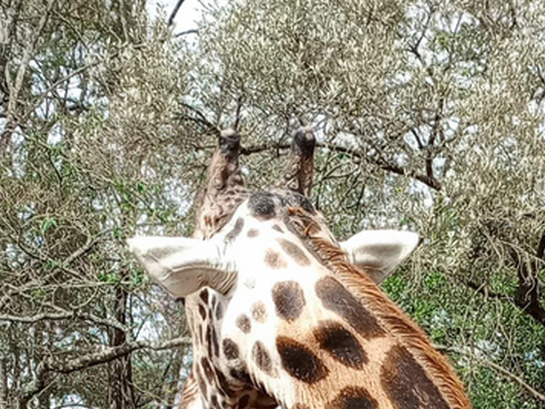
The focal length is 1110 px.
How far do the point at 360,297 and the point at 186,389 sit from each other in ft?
2.10

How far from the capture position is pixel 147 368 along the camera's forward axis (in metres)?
12.2

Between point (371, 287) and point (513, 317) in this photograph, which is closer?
point (371, 287)

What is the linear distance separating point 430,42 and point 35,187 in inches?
127

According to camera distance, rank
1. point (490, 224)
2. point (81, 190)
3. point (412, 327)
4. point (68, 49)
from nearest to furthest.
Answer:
point (412, 327), point (490, 224), point (81, 190), point (68, 49)

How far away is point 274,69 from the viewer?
774cm

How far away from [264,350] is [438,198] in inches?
217

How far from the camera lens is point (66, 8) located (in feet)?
36.5

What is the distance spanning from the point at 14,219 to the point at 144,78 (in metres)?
1.61

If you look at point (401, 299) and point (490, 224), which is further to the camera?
point (401, 299)

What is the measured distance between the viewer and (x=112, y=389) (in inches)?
392

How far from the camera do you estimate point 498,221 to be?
735 cm

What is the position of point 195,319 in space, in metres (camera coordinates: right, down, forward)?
(-0.15, 0.23, 2.23)

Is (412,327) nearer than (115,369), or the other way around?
(412,327)

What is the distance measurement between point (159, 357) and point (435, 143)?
17.3 ft

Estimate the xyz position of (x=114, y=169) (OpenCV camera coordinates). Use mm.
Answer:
(-1133, -253, 8127)

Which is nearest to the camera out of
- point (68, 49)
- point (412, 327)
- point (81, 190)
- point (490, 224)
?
point (412, 327)

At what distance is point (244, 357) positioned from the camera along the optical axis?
2034 mm

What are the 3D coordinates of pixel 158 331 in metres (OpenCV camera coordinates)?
(-0.99, 1.11, 9.84)

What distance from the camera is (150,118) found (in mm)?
7901

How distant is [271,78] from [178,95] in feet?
2.47

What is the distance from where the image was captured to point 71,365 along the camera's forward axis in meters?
8.77

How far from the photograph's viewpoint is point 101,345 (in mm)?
10192
